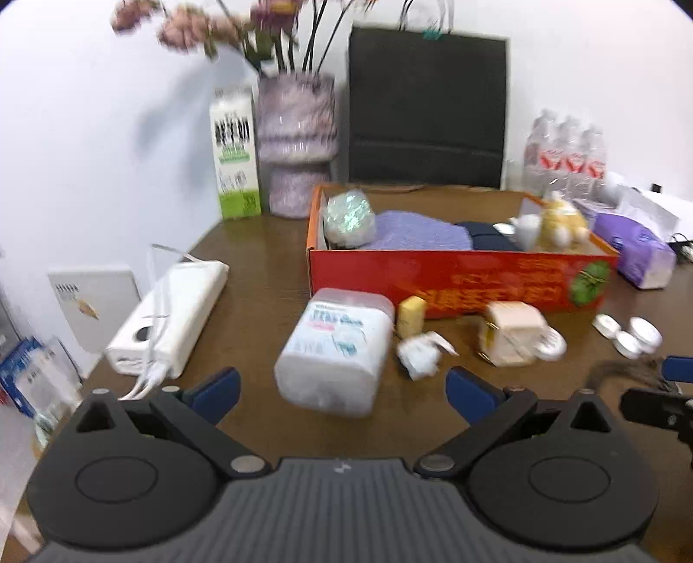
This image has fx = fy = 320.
how far behind the tub at (336, 349), depth-wise, is the foil ball at (349, 215) in millimeters? Just the number.

138

Depth order question: does the worktop at (260, 277) come after the red box at (459, 282) going away from the camera?

Yep.

Next, the distance between the worktop at (260, 277) and the tub at (336, 349). In millimeters, please. Just the number.

187

What's the depth to the crumpled white scrap at (420, 355) in millimeters? Just the number.

212

Please determine whether the yellow block at (412, 314) is closer to the camera than the beige cube at (511, 331).

Nope.

